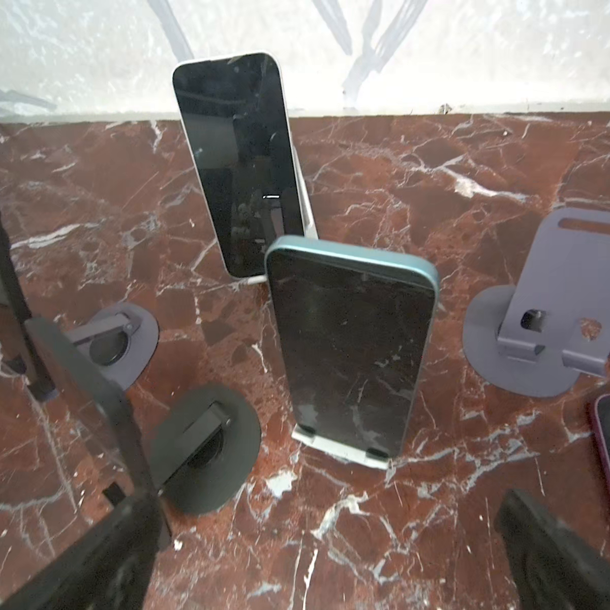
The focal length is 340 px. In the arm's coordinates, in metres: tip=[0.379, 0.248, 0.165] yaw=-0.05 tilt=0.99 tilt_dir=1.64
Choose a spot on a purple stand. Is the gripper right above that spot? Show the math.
Purple stand: at (542, 329)
Going straight down, the gripper lands at: (365, 510)
Error right in the picture ≈ 0.116 m
Error up in the picture ≈ 0.086 m
Picture right, in the arm's axes = (cos(yaw), sin(yaw)) = (cos(-0.05), sin(-0.05)) = (0.999, -0.050)
Picture up, in the arm's axes = (-sin(yaw), cos(yaw)) = (0.050, 0.999)
Move = error right × picture right + error up × picture up = 0.116 × (0.999, -0.050) + 0.086 × (0.050, 0.999) = (0.120, 0.080) m
Goal = tip + move = (0.379, 0.248) + (0.120, 0.080) = (0.499, 0.328) m
Distance to move = √(0.120² + 0.080²) = 0.144 m
Lined up (within 0.02 m)? 0.144 ≥ 0.02, so no
